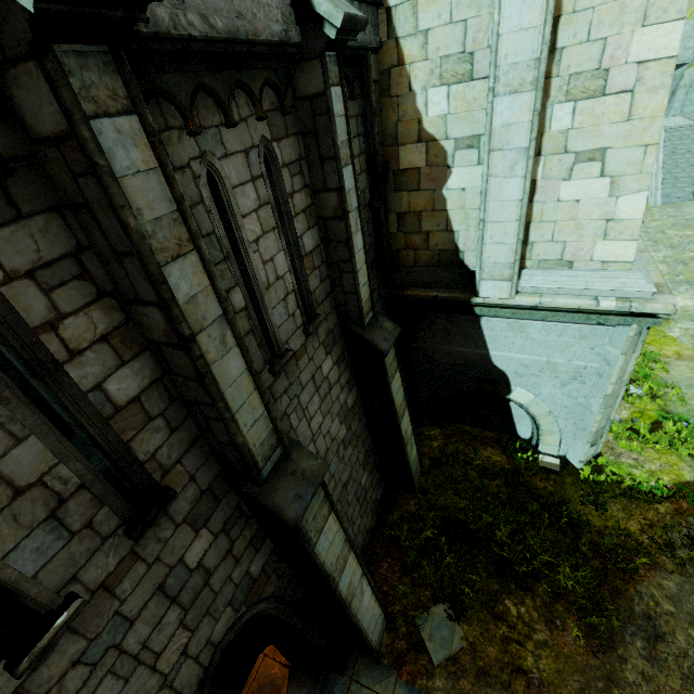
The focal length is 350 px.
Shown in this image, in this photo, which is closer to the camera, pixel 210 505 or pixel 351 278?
pixel 210 505

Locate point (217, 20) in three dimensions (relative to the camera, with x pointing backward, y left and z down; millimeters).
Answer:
(-2980, 1113, -2808)

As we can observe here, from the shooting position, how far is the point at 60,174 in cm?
221

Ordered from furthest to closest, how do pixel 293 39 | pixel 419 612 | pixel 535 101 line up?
1. pixel 419 612
2. pixel 535 101
3. pixel 293 39

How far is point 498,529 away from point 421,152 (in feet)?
26.6

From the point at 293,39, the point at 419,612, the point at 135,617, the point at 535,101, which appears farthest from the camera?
the point at 419,612

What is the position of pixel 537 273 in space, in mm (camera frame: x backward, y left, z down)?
(-6844, -3753, -1444)

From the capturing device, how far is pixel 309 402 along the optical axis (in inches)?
221

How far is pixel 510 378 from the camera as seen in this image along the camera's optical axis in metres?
8.49

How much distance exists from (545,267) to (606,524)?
5.96 m

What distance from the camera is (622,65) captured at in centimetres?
504

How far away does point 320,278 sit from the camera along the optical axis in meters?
5.59

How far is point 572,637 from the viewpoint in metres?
6.56

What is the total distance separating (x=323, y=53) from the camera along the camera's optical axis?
4062 millimetres

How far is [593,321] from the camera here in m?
6.69

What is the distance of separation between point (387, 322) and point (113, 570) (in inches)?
205

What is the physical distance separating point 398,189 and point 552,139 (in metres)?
2.76

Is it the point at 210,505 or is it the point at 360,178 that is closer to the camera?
the point at 210,505

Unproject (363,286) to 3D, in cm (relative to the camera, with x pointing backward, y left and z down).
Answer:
(-604, -29, -105)

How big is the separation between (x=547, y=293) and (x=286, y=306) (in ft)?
17.0

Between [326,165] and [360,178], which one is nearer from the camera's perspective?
[326,165]

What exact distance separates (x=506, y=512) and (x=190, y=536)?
23.1 ft

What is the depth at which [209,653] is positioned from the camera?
4.03 meters
